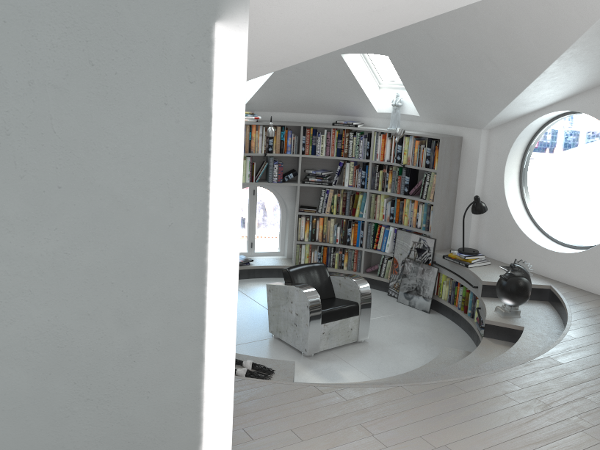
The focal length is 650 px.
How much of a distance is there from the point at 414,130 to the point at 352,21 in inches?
177

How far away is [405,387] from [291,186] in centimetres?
474

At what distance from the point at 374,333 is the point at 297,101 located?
311 cm

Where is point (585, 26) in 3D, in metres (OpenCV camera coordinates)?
(2.04, -1.42, 4.67)

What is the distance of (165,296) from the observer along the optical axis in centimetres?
284

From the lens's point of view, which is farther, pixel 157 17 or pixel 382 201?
pixel 382 201

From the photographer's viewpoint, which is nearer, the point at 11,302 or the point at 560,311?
the point at 11,302

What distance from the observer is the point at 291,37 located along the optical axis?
3920 millimetres

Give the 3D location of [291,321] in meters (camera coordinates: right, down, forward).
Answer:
(-0.09, 0.96, 6.48)

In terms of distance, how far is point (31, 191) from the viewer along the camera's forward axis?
2432mm

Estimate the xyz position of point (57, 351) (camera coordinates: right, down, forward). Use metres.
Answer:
(-0.98, 0.51, 2.63)

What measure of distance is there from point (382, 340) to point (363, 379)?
0.96 metres

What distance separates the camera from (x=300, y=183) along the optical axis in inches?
332

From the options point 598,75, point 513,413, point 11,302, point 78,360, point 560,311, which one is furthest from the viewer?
point 560,311

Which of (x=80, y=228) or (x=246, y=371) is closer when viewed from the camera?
(x=80, y=228)

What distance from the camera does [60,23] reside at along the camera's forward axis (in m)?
2.35

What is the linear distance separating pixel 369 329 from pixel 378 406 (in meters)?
2.68

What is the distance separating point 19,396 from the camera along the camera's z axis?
2.59 metres

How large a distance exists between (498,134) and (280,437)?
493 centimetres

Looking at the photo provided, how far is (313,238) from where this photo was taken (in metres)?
8.61

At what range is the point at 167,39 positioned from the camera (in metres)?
2.58

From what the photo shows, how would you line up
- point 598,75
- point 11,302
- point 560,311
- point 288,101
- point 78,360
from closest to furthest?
point 11,302
point 78,360
point 598,75
point 560,311
point 288,101

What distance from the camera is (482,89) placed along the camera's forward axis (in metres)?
6.51
